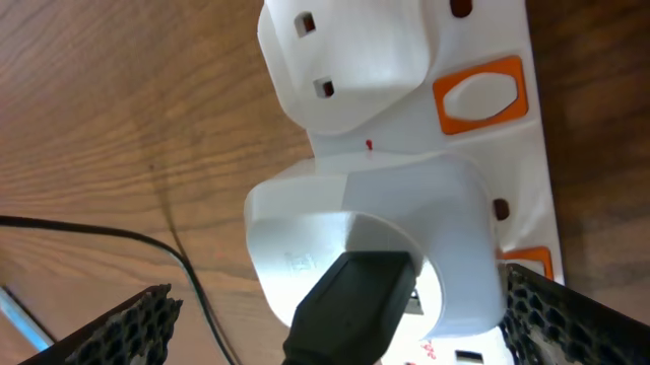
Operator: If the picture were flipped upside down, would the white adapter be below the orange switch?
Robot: no
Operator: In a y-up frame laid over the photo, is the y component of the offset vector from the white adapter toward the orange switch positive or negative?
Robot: positive
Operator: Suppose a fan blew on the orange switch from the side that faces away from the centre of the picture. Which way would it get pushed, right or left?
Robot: left
